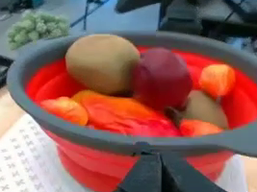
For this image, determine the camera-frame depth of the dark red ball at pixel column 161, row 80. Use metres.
It's 0.224m away.

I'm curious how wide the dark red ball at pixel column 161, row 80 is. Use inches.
Around 1.8in across.

